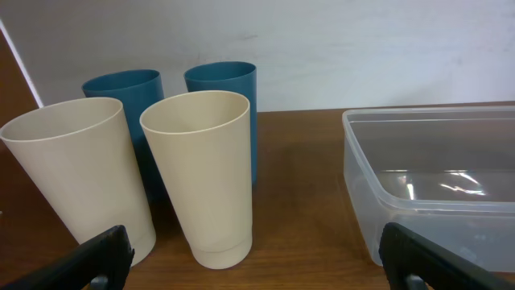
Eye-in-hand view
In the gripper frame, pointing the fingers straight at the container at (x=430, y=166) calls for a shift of 25.3 cm right and 12.3 cm down.
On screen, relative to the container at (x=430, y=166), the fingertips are lower.
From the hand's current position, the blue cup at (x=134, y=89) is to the left.
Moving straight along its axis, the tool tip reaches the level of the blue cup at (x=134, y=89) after 21.0 cm.
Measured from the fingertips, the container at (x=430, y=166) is 38.3 cm away.
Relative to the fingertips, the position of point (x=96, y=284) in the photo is lower.
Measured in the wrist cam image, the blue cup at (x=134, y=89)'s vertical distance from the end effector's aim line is 0.3 cm up.
